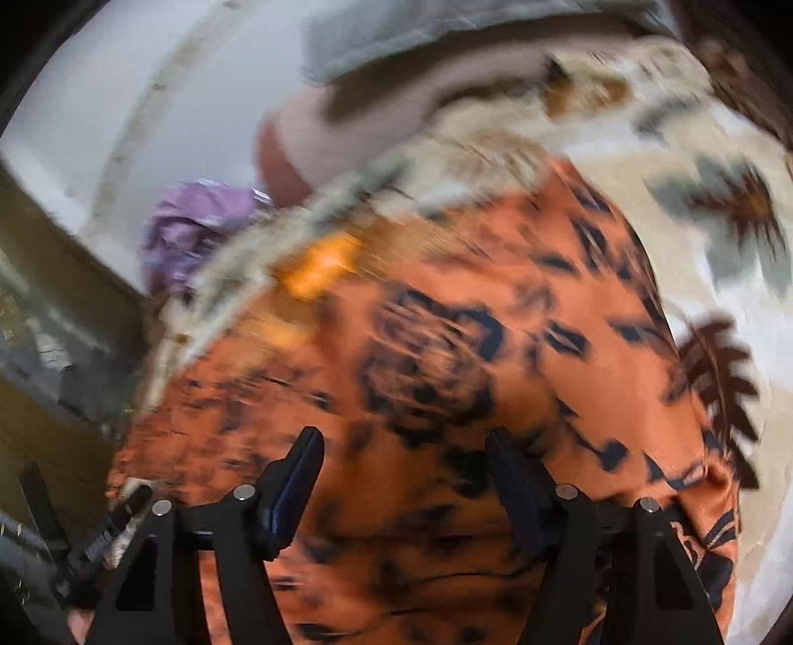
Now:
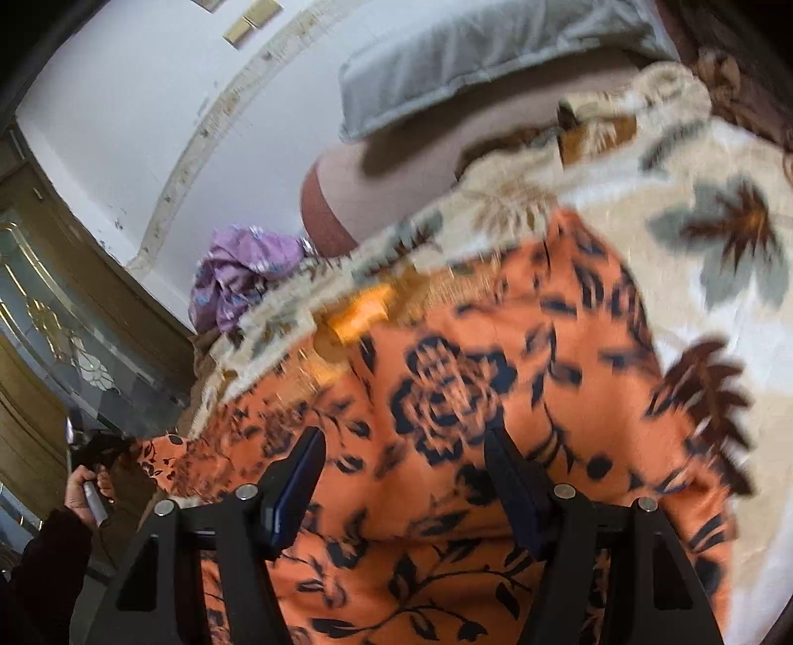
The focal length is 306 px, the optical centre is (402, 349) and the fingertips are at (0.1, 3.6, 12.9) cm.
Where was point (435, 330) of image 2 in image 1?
[410, 286]
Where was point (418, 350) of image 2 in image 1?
[390, 309]
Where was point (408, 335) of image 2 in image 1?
[378, 292]
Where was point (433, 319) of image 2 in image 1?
[408, 273]
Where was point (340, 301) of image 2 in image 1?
[296, 254]
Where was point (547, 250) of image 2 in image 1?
[539, 200]
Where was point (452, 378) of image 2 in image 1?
[431, 342]
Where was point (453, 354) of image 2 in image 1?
[430, 314]
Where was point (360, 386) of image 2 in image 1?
[323, 351]
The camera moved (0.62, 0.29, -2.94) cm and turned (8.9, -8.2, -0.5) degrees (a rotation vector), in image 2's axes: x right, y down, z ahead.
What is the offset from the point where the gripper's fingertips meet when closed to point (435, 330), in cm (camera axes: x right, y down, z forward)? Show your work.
Match in image 1: (410, 286)
Lens distortion: small
Corrected for the turn = (410, 286) rotated by (-8.9, 8.2, 0.5) degrees = (454, 334)
Shift in x = 454 - 435 = 19 px
Pixels from centre = 454 - 402 = 52 px
Depth = (focal length * move right - pixels from centre * move ahead) / shift = (306 * 0.62 - 52 * (-2.94)) / 19 = (189.72 - (-152.88)) / 19 = 342.6 / 19 = 18.0 cm
Right of the camera = (x - centre x) * depth / focal length = (435 - 402) * 18.0 / 306 = 1.9 cm
Down from the camera = (y - centre y) * depth / focal length = (330 - 349) * 18.0 / 306 = -1.1 cm
From the fingertips = (right, down, depth) - fingertips = (1.9, -1.1, 18.0) - (0.1, 3.6, 12.9) = (1.8, -4.7, 5.1) cm
Would the fingertips close on that exact spot? no
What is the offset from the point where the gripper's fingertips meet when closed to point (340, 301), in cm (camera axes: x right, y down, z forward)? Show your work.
Match in image 1: (296, 254)
Lens distortion: small
Corrected for the turn = (296, 254) rotated by (-8.9, 8.2, 0.5) degrees = (346, 306)
Shift in x = 346 - 340 = 6 px, too small to triangulate
Estimated depth: about 33.8 cm
Right of the camera: about -7.0 cm
Down from the camera: about -5.4 cm
From the fingertips = (right, down, depth) - fingertips = (-7.0, -5.4, 33.8) - (0.1, 3.6, 12.9) = (-7.1, -9.0, 20.9) cm
Would the fingertips close on that exact spot? no
